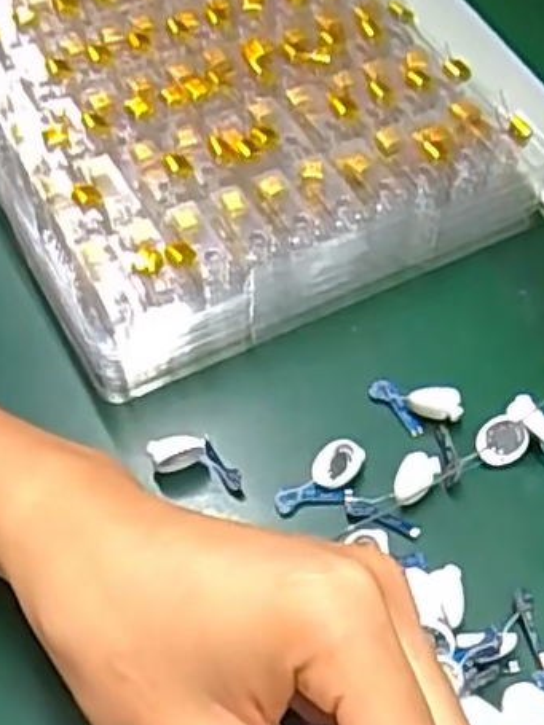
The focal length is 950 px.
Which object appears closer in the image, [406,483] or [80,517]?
[80,517]

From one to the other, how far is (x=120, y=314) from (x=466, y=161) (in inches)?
5.76

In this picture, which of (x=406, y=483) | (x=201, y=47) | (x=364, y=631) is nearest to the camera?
(x=364, y=631)

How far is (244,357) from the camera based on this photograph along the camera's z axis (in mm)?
354

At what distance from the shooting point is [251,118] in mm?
389

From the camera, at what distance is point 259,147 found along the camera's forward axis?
37.3cm

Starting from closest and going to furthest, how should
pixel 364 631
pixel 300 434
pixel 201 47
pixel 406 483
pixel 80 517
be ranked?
pixel 364 631, pixel 80 517, pixel 406 483, pixel 300 434, pixel 201 47

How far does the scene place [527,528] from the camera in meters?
0.311

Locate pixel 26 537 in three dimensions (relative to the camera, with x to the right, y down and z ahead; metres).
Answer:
(-0.062, 0.044, 0.237)

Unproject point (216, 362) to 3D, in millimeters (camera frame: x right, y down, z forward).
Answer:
(-21, 0, 353)

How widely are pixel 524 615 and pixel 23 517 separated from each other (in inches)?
6.04

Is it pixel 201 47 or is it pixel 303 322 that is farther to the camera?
pixel 201 47

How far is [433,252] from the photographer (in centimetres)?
37.4

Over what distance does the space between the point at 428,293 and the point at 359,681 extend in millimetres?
207

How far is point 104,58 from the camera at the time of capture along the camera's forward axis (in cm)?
41.4

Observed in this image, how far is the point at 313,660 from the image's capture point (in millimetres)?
198

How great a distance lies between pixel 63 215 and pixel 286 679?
0.714ft

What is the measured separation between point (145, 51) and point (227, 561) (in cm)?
27.4

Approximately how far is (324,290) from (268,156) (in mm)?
57

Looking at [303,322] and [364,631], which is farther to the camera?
[303,322]

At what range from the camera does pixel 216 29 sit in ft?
1.403

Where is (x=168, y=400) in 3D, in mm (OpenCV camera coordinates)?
(-38, 14, 350)

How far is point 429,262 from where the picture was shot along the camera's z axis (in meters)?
0.375
